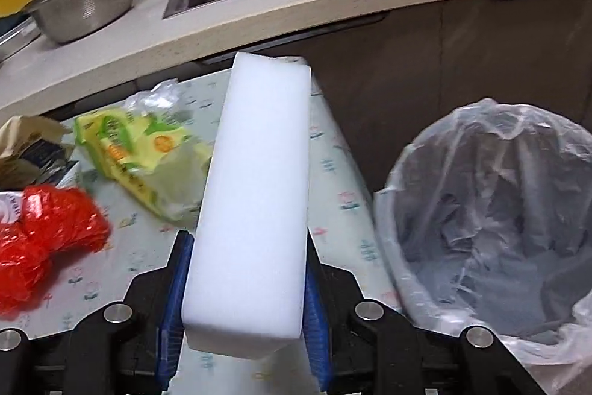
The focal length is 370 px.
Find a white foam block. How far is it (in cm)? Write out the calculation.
Pixel: (254, 203)
Edges: (202, 203), (307, 209)
Size in pixels = √((307 - 202)² + (209 - 203)²) = 105 px
Actual size ≈ 2.9 cm
Distance from the camera = focal length · actual size / size in pixels = 370 · 2.9 / 105 = 10.2 cm
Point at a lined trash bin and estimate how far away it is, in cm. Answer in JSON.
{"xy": [513, 227], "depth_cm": 37.7}
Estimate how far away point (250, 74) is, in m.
0.13
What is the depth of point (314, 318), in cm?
7.9
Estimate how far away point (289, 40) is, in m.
0.54
